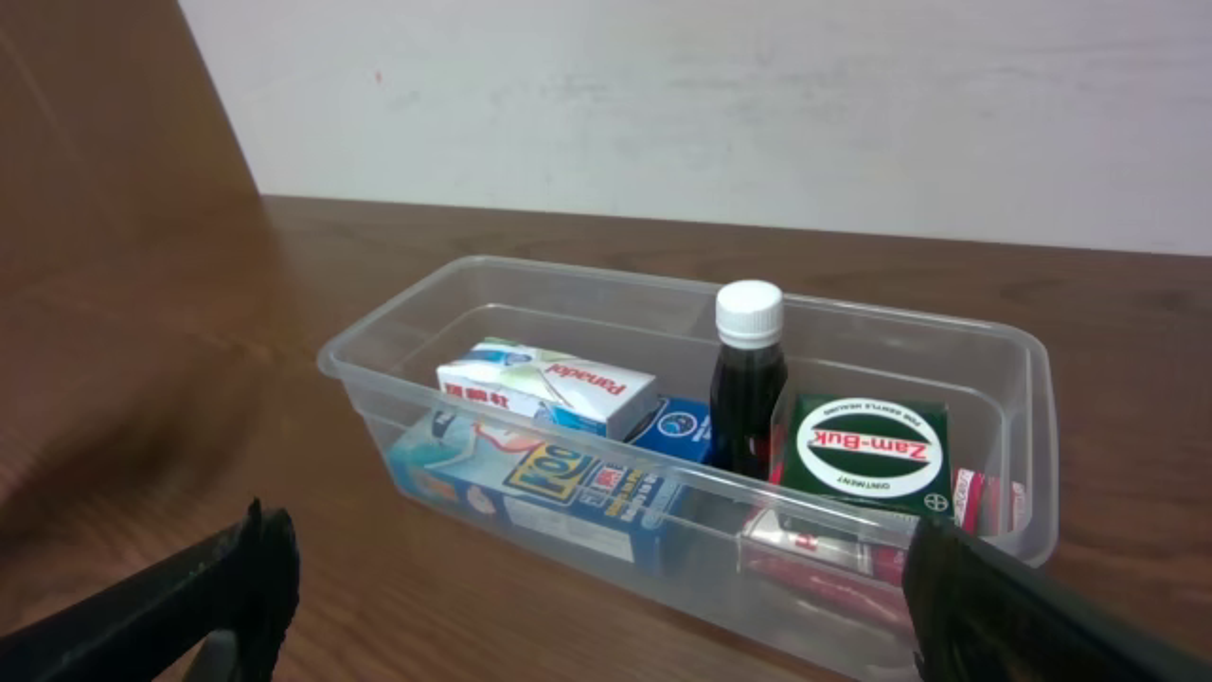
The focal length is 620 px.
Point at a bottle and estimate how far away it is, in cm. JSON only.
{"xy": [750, 366], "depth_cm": 27.8}
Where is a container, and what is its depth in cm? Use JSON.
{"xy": [629, 321], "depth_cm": 35.9}
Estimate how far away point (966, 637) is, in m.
0.080
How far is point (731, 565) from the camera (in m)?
0.241
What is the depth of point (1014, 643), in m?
0.071
